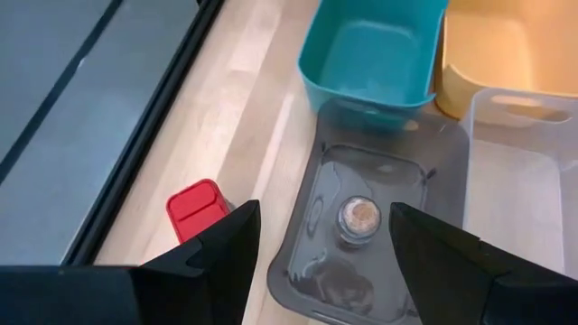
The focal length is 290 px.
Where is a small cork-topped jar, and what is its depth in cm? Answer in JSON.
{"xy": [359, 213], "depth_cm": 25.8}
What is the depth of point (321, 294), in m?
0.293
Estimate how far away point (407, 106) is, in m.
0.278
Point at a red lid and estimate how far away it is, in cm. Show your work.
Pixel: (197, 208)
Edge pixels: (172, 222), (222, 194)
Size in pixels = √((222 − 172)² + (222 − 194)²) = 57 px
Actual size ≈ 4.8 cm
Distance = focal length × actual size ÷ size in pixels = 290 × 4.8 ÷ 57 = 24.4 cm
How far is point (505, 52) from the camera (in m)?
0.391
